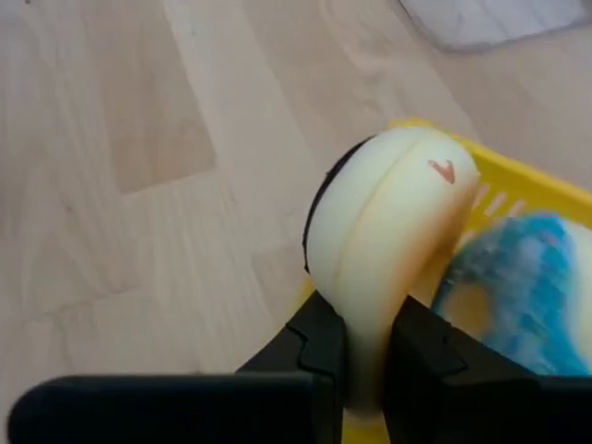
Relative to the camera, is the spot at pixel (281, 294) farther off than the spot at pixel (349, 62)? No.
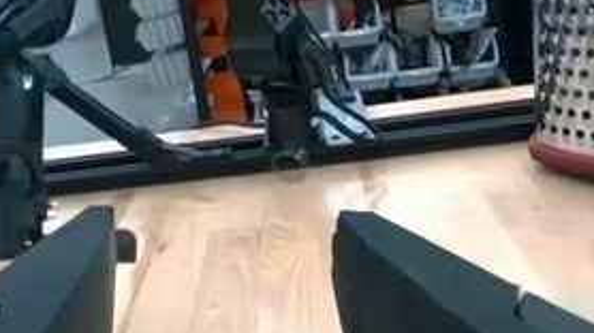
Relative to the camera, is the spot at pixel (172, 90) farther off than the spot at pixel (253, 163)? Yes.
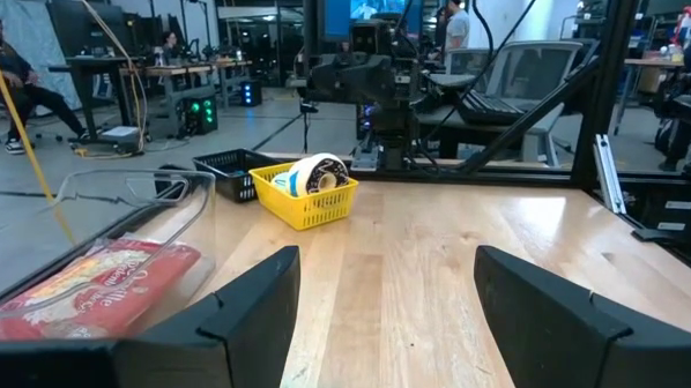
Relative to the camera, is the spot at pixel (15, 196) farther off than the spot at pixel (665, 289)? Yes.
